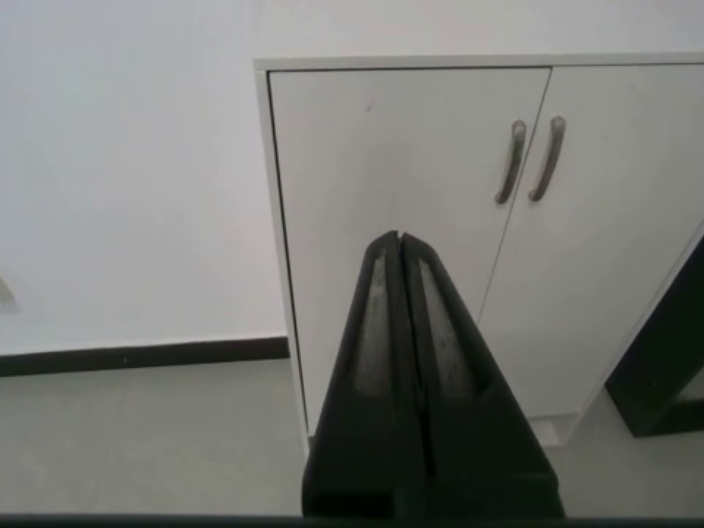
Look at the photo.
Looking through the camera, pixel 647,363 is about 32.6in away.
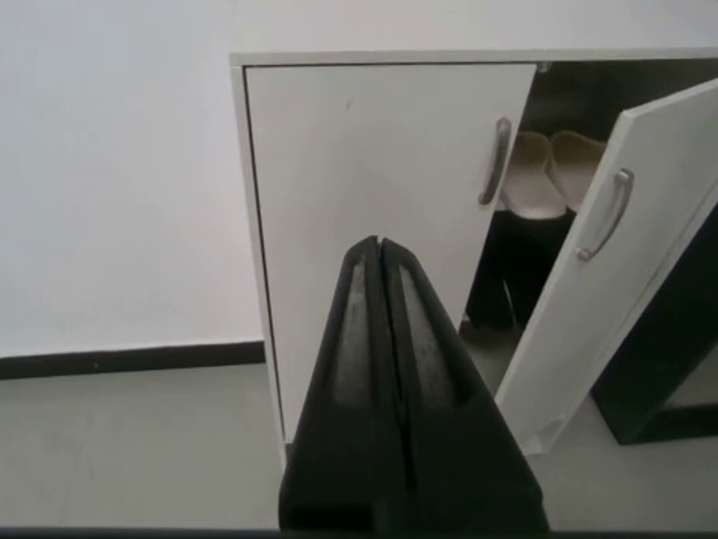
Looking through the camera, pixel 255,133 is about 14.8in away.
